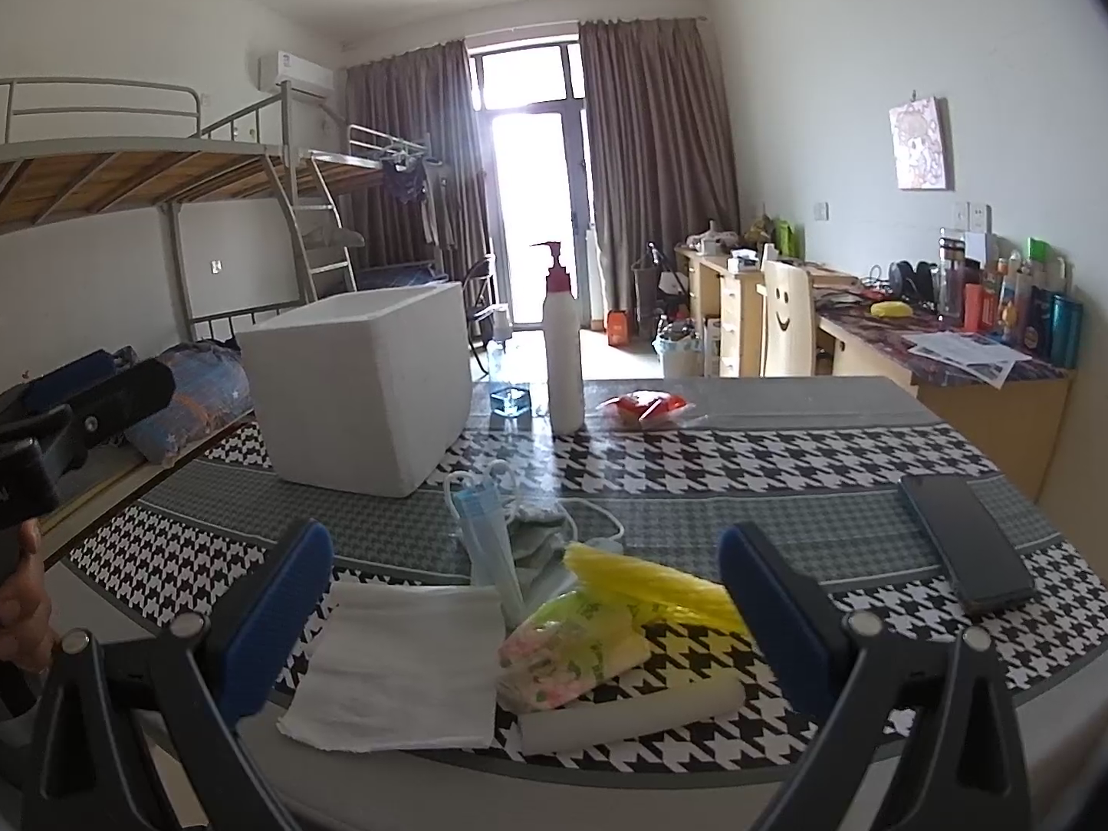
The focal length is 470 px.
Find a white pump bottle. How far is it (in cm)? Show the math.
Pixel: (562, 358)
Endpoints: (554, 242), (568, 434)
Span in pixels = √((568 - 554)² + (434 - 242)²) = 193 px
Real span ≈ 20.2 cm
Depth = focal length · real span / span in pixels = 470 · 20.2 / 193 = 49.2 cm
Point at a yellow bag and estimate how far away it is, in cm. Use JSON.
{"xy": [645, 576], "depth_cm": 20.7}
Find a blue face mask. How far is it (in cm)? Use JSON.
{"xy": [485, 526], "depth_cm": 23.8}
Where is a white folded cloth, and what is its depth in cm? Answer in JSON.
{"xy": [400, 665], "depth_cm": 22.9}
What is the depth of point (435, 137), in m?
3.644
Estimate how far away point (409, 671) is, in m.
0.226
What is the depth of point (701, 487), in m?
0.376
